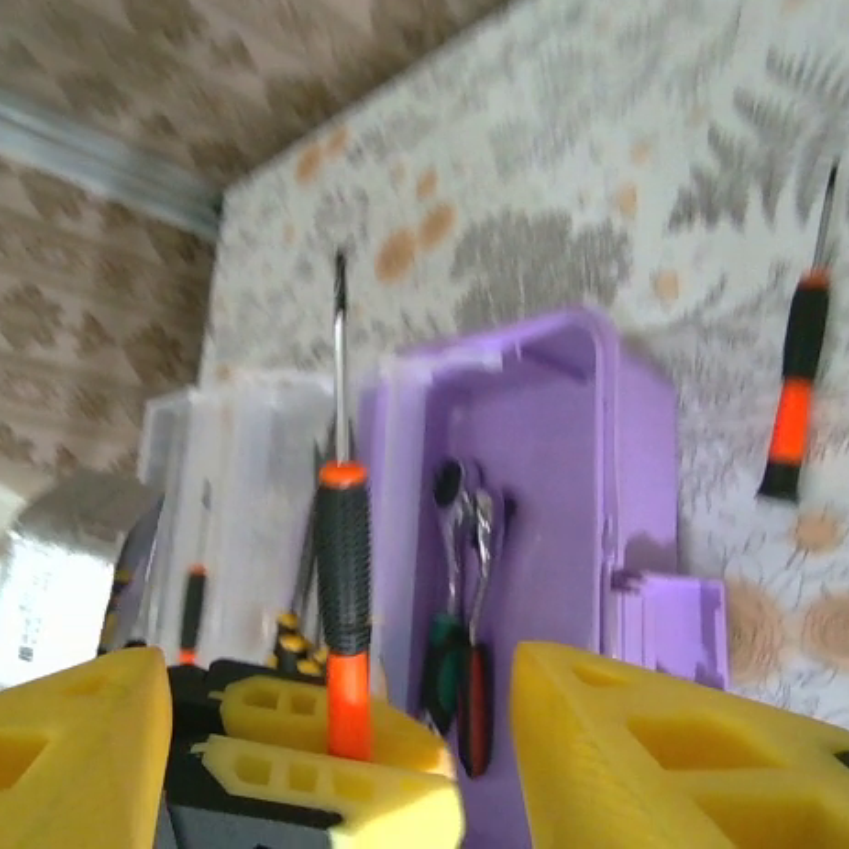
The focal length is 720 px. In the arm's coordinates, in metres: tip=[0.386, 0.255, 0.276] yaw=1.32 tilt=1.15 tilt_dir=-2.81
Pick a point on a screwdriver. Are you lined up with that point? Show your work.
Screwdriver: at (809, 303)
Spot straight below the gripper: right of the image
Offset right in the image ≈ 0.008 m, ignoring height (the point only appears left of the landing spot because of the viewpoint)
Offset up in the image ≈ 0.150 m
Image right, in the arm's axes = (cos(yaw), sin(yaw)) = (cos(1.32), sin(1.32)) = (0.248, 0.969)
Image up, in the arm's axes = (-sin(yaw), cos(yaw)) = (-0.969, 0.248)
Move = offset right * image right + offset up * image up = 0.008 * (0.248, 0.969) + 0.150 * (-0.969, 0.248) = (-0.143, 0.045) m
Goal = tip + move = (0.386, 0.255) + (-0.143, 0.045) = (0.243, 0.300) m
Length of the move = sqrt((-0.143)^2 + 0.045^2) = 0.150 m
Lined up (within 0.02 m)? 0.150 >= 0.02, so no
